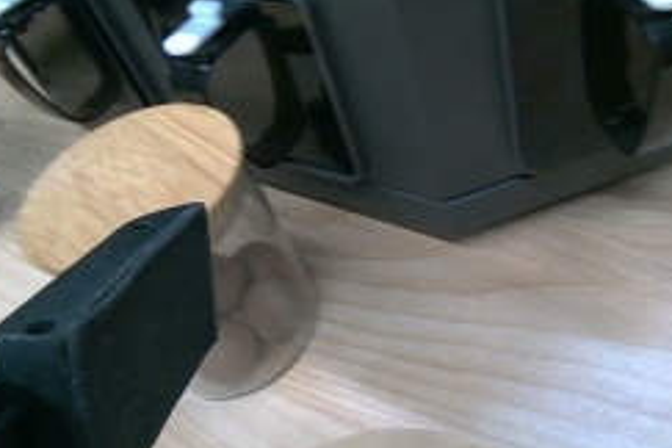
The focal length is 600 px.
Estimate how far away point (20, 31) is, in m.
0.239
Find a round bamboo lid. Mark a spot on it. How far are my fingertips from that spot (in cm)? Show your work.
Where the fingertips would meet: pixel (461, 225), depth ≈ 11.2 cm
Round bamboo lid: pixel (156, 161), depth ≈ 17.8 cm
Forward = object depth - fingertip depth = 17.8 - 11.2 = 6.6 cm
Right of the fingertips ≈ -8.5 cm
Down from the fingertips ≈ -1.5 cm
Total distance = √(forward² + right² + down²) = √(6.6² + (-8.5)² + (-1.5)²) = 10.9 cm
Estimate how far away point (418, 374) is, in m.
0.211
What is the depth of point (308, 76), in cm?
19.9
